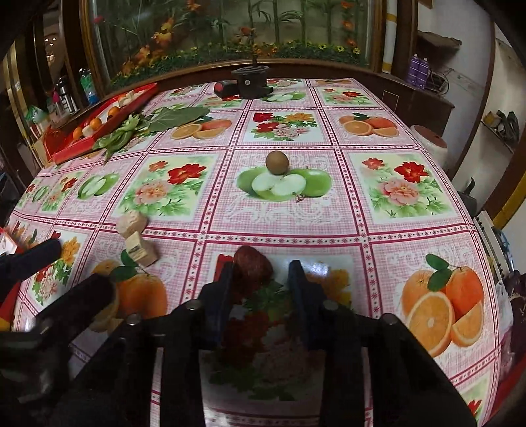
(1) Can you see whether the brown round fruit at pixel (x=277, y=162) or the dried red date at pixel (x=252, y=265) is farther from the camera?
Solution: The brown round fruit is the more distant one.
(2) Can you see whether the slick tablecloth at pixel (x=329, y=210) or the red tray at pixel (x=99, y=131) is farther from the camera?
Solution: The red tray is the more distant one.
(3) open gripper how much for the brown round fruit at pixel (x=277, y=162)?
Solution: Best guess: 2 centimetres.
